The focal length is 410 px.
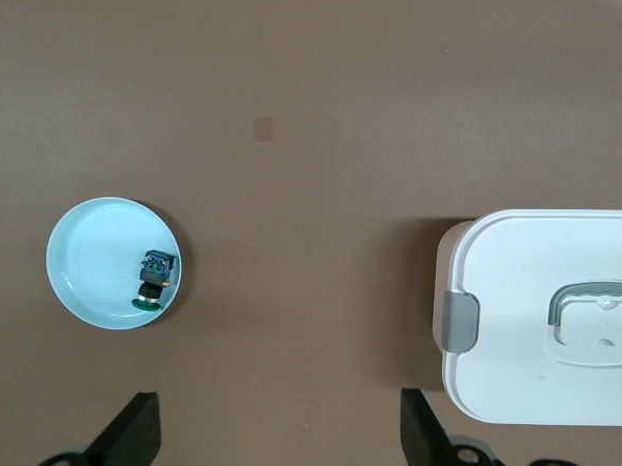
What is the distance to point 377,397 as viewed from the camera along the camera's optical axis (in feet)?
1.96

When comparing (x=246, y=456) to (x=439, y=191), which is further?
(x=246, y=456)

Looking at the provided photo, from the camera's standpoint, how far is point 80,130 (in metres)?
0.55

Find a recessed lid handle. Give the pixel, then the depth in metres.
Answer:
(600,289), 0.428 metres

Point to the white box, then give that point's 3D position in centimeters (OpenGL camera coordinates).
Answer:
(516, 302), at (21.6, -7.3, -42.6)

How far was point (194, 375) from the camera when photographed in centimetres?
59.3

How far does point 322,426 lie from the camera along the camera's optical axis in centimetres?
60.3

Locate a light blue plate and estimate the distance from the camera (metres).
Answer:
(83,269), 0.571 metres

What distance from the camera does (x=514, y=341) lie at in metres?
0.43

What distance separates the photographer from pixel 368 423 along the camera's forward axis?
0.60 metres

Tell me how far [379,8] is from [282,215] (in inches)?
11.78

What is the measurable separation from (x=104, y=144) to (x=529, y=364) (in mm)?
592

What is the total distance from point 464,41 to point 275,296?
429 mm

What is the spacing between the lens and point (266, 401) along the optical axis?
598 mm

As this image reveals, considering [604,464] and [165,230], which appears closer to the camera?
[165,230]

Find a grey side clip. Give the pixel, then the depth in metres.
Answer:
(459, 321), 0.423 metres

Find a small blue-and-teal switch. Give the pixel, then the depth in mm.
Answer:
[155, 278], 541 mm

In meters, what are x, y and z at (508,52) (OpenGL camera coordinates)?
(0.263, 0.240, -0.546)

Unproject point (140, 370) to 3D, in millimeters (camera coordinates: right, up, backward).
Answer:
(-251, -203, -591)

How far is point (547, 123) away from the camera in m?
0.56

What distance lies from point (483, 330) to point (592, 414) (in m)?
0.16
